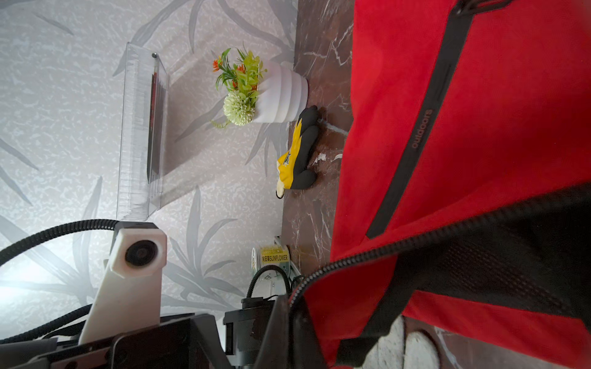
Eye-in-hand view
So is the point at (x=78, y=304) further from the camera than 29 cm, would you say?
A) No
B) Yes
B
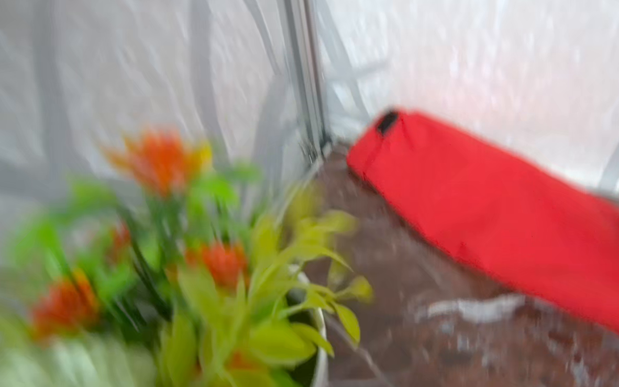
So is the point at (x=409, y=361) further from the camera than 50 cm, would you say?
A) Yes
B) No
B
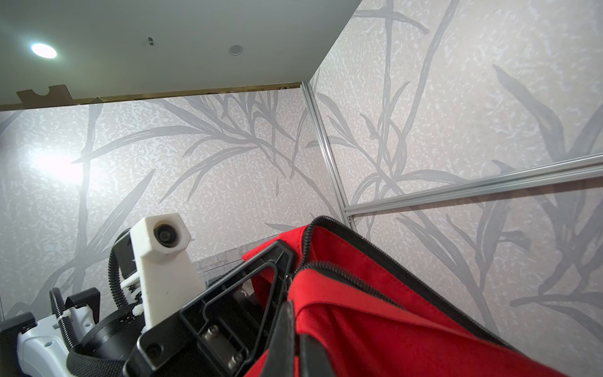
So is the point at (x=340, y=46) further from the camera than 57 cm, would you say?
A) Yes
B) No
A
